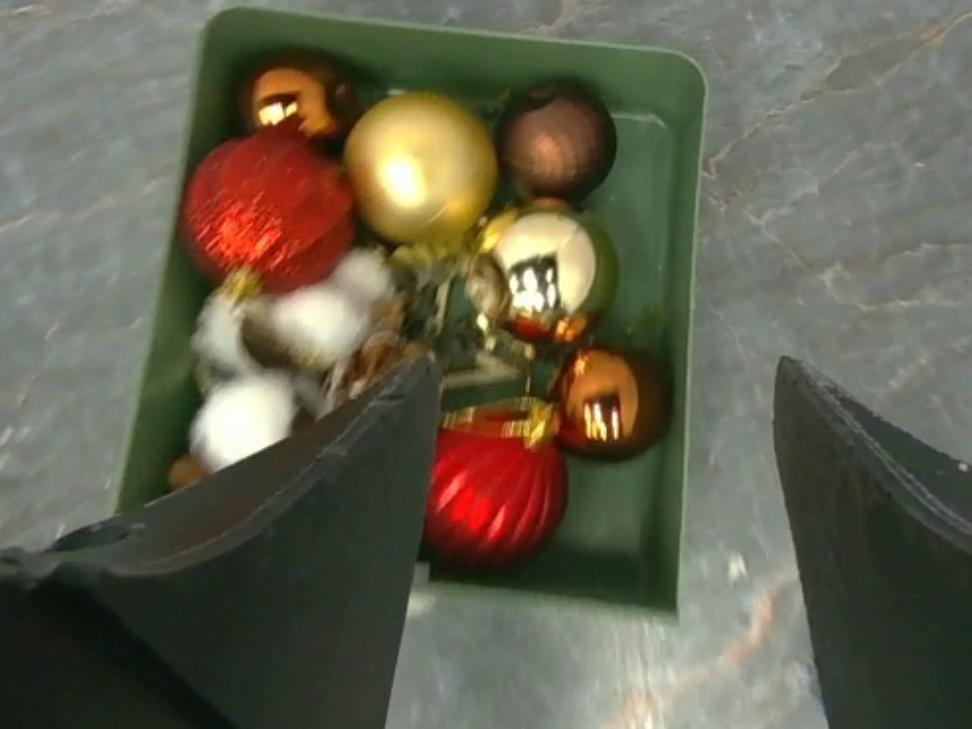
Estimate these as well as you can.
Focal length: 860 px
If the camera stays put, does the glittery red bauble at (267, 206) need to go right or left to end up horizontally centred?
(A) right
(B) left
(A) right
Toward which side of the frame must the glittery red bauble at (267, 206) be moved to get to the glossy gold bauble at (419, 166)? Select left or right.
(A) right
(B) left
(A) right
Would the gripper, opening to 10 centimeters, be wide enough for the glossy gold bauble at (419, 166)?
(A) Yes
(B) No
(A) Yes
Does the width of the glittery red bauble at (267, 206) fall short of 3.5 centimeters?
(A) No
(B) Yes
(A) No
